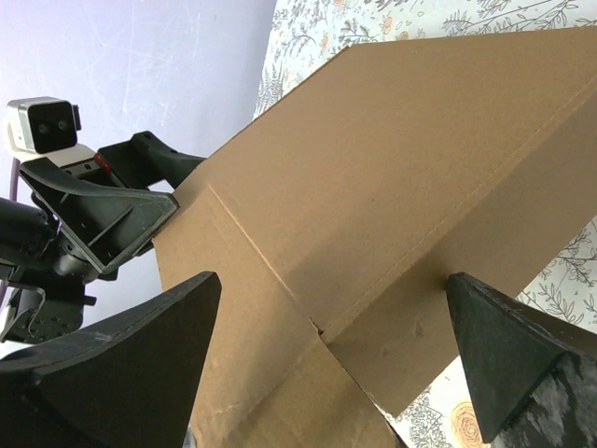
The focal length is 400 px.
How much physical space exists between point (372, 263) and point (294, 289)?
0.114 feet

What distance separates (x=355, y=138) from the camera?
22.3 centimetres

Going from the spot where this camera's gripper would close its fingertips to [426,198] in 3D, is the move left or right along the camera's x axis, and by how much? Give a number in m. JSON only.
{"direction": "right", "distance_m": 0.037}

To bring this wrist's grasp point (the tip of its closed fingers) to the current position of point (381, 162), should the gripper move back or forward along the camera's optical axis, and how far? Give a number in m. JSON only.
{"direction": "forward", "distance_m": 0.041}

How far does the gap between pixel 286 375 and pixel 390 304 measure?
4.2cm

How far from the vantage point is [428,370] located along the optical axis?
158 millimetres

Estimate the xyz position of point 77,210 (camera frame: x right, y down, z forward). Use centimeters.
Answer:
(-16.8, -1.0, 32.3)

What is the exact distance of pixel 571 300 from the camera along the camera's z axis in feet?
0.730

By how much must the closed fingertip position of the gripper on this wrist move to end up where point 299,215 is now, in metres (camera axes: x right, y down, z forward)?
(-0.012, -0.024, 0.050)

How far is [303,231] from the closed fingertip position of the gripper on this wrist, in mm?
42

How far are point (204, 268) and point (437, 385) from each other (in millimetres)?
210

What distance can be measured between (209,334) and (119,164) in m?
0.298

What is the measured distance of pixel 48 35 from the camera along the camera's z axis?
650 mm

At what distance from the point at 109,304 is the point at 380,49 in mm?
737

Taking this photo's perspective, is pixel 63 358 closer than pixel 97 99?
Yes

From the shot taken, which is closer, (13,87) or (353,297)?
(353,297)

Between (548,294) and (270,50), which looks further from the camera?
(270,50)

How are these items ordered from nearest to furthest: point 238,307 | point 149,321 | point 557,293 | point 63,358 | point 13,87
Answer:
point 63,358
point 149,321
point 238,307
point 557,293
point 13,87

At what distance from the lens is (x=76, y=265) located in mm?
405

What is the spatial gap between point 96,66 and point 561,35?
699 mm

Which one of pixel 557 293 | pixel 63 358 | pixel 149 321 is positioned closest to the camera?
pixel 63 358

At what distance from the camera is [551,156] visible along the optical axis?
0.478 feet

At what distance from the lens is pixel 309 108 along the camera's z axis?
30.3cm

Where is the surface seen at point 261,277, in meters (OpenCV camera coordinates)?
(-0.016, 0.024, 0.181)

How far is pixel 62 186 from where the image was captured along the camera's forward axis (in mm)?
313

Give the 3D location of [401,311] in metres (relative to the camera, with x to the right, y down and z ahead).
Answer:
(0.037, 0.031, 0.139)

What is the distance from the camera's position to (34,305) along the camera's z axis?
0.421 metres
